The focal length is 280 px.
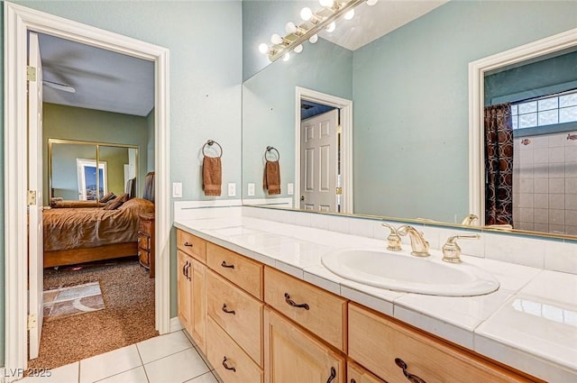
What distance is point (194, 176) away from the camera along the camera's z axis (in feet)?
7.11

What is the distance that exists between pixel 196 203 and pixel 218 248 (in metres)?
0.87

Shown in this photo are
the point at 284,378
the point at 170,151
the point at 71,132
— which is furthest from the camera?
the point at 71,132

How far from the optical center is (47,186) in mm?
4855

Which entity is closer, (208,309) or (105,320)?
(208,309)

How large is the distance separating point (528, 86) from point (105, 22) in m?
2.33

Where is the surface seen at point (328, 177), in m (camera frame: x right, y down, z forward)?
(0.24, -0.09, 1.64)

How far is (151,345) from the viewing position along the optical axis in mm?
1896

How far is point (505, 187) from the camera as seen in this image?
968mm

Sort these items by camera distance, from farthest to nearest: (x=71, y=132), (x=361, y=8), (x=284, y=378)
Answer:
(x=71, y=132) → (x=361, y=8) → (x=284, y=378)

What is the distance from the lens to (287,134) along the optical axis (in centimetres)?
200

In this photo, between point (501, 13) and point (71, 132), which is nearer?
point (501, 13)

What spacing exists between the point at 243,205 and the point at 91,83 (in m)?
3.38

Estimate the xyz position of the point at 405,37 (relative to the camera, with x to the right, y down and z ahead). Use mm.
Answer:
(536, -708, 1271)

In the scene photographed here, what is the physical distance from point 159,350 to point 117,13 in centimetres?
228

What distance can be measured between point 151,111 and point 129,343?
4.59 m

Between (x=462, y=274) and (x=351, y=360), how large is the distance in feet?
1.36

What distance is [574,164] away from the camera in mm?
825

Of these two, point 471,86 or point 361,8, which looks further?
point 361,8

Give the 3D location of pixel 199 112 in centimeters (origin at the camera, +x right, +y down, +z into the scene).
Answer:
(-70, -63, 218)

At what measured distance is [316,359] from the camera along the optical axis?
2.72 ft

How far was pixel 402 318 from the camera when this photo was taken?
1.98 feet

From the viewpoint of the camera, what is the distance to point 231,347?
130cm
